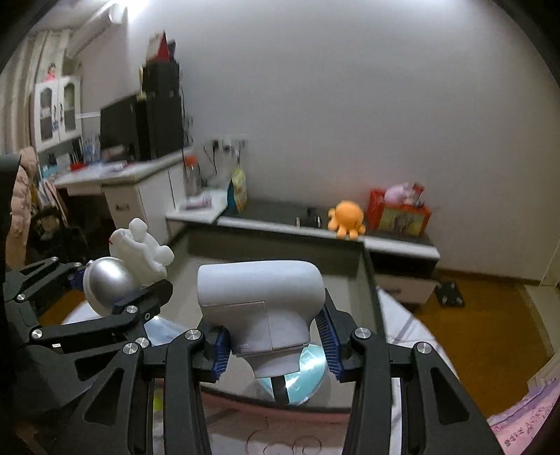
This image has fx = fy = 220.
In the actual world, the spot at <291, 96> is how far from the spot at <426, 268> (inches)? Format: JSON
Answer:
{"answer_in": 45.6}
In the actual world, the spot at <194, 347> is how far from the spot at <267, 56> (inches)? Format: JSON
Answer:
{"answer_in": 50.7}
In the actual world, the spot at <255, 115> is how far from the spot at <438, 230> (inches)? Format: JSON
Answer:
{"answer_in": 53.5}
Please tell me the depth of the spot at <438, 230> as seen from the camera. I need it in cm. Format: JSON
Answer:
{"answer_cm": 114.5}
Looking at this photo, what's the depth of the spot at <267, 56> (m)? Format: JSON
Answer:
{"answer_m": 0.848}
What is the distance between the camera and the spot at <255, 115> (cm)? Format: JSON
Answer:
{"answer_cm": 105.2}
